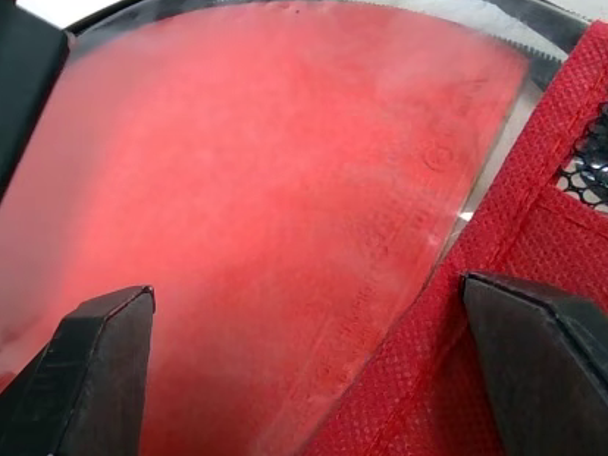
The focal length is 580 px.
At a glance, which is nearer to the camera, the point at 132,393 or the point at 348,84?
the point at 132,393

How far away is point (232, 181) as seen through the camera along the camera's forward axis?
0.144 meters

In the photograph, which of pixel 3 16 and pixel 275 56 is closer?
pixel 3 16

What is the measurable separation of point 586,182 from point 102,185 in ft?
0.373

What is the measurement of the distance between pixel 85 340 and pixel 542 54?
0.400 ft

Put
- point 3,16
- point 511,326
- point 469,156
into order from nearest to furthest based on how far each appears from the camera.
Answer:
point 3,16 → point 511,326 → point 469,156

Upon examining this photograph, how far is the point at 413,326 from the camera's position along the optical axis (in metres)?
0.106

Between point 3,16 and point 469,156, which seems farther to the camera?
point 469,156

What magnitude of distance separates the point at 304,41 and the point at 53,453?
14.0 cm

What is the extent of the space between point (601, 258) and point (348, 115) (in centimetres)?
7.1

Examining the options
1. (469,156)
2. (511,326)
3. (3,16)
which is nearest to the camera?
(3,16)

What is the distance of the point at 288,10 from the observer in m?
0.180

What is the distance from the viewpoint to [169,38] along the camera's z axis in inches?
7.24

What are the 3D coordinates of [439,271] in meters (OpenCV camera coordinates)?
(0.025, 0.008, 0.110)

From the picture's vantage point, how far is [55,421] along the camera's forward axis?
0.200 feet

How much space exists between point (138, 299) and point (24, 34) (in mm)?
43

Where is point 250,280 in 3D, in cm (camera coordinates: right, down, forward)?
(-1.2, 1.1, 12.3)

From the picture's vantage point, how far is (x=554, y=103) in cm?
11.8

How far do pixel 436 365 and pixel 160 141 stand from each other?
0.097 metres

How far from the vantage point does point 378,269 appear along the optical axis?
0.394ft

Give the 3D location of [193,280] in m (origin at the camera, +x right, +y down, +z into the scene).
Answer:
(-0.025, 0.012, 0.126)

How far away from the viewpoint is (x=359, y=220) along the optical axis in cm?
12.9

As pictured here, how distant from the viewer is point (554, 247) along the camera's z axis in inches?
4.17
